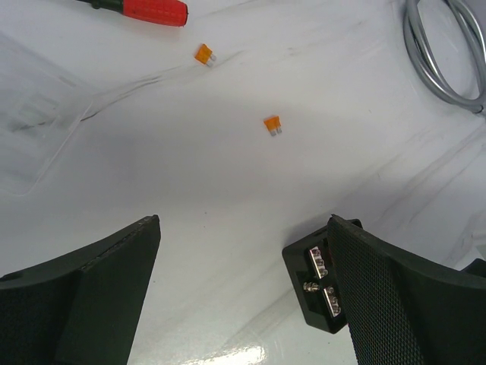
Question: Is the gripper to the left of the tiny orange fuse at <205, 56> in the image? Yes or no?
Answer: No

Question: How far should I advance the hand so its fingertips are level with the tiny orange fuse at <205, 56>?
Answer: The tiny orange fuse at <205, 56> is 20.4 cm ahead.

